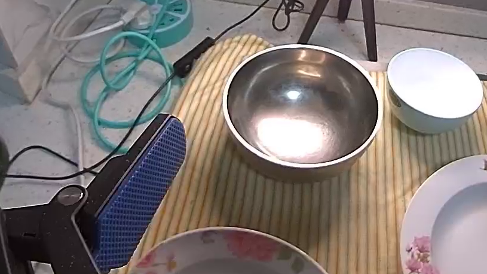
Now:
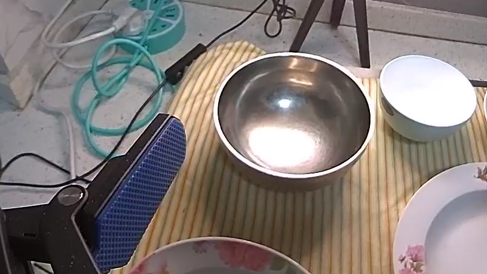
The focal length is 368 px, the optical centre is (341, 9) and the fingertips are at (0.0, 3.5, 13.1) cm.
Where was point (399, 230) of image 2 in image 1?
[406, 221]
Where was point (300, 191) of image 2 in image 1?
[308, 181]
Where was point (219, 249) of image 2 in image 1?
[226, 239]
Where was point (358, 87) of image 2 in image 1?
[366, 78]
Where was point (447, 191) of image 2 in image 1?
[453, 183]
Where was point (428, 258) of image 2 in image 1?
[434, 249]
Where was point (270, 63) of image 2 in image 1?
[279, 55]
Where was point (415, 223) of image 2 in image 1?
[422, 215]
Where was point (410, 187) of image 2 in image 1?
[417, 178]
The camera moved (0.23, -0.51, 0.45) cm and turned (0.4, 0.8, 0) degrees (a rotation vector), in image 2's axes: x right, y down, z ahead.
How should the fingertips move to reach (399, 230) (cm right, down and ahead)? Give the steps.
In image 1: (406, 221)
Lens distortion: too large to triangulate
Depth ≈ 27.4 cm
Right of the camera ≈ 5.0 cm
Down from the camera ≈ 19.1 cm
From the fingertips = (right, down, depth) - fingertips = (5.0, 19.1, 27.4) - (0.0, 3.5, 13.1) = (5.0, 15.6, 14.3) cm
Would closing now pinch that exact spot? no
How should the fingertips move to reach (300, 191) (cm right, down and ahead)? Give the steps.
In image 1: (308, 181)
Lens distortion: too large to triangulate
Depth ≈ 28.5 cm
Right of the camera ≈ -3.4 cm
Down from the camera ≈ 15.5 cm
From the fingertips = (right, down, depth) - fingertips = (-3.4, 15.5, 28.5) - (0.0, 3.5, 13.1) = (-3.4, 12.0, 15.4) cm
Would closing now pinch that exact spot? no
